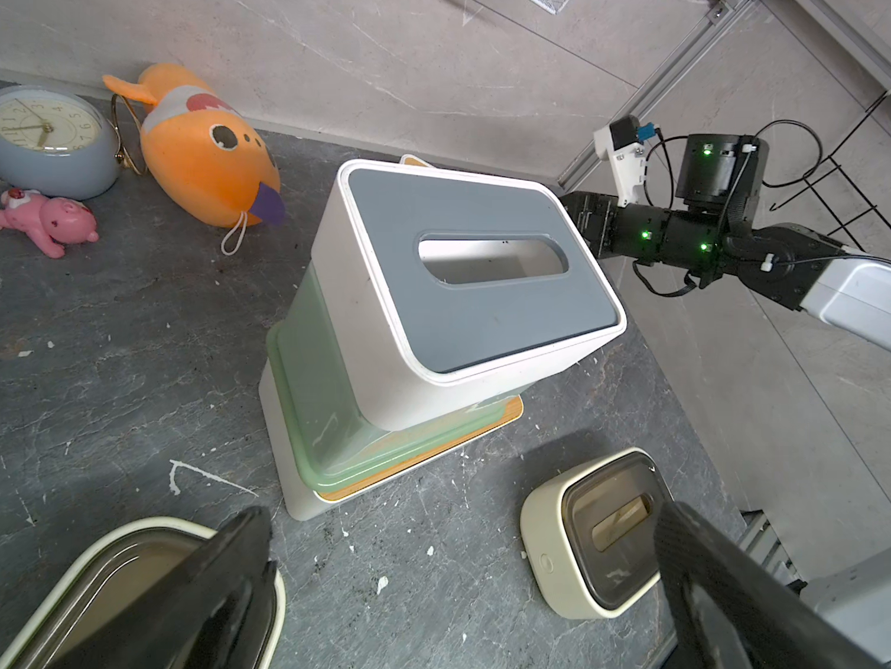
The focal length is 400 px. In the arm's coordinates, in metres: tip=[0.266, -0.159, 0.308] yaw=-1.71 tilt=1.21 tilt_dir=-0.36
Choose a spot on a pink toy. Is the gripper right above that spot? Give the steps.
Pink toy: at (60, 218)
Spot straight below the gripper: (283, 604)
Error right in the picture ~ -0.231 m
Error up in the picture ~ 0.232 m
Picture right, in the arm's axes = (cos(yaw), sin(yaw)) = (cos(-1.71), sin(-1.71)) = (-0.139, -0.990)
Picture up, in the arm's axes = (-sin(yaw), cos(yaw)) = (0.990, -0.139)
Move = error right * picture right + error up * picture up = -0.231 * (-0.139, -0.990) + 0.232 * (0.990, -0.139) = (0.262, 0.196) m
New position = tip + move = (0.266, -0.159) + (0.262, 0.196) = (0.528, 0.037) m
Distance to move = sqrt(0.262**2 + 0.196**2) = 0.327 m
Lined up (within 0.02 m)? 0.327 >= 0.02, so no
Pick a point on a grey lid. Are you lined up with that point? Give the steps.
Grey lid: at (474, 322)
Spot straight below the gripper: (283, 604)
Error right in the picture ~ 0.029 m
Error up in the picture ~ 0.097 m
Picture right, in the arm's axes = (cos(yaw), sin(yaw)) = (cos(-1.71), sin(-1.71)) = (-0.139, -0.990)
Picture up, in the arm's axes = (-sin(yaw), cos(yaw)) = (0.990, -0.139)
Move = error right * picture right + error up * picture up = 0.029 * (-0.139, -0.990) + 0.097 * (0.990, -0.139) = (0.092, -0.042) m
New position = tip + move = (0.266, -0.159) + (0.092, -0.042) = (0.358, -0.201) m
Distance to move = sqrt(0.092**2 + (-0.042)**2) = 0.101 m
Lined up (within 0.02 m)? 0.101 >= 0.02, so no
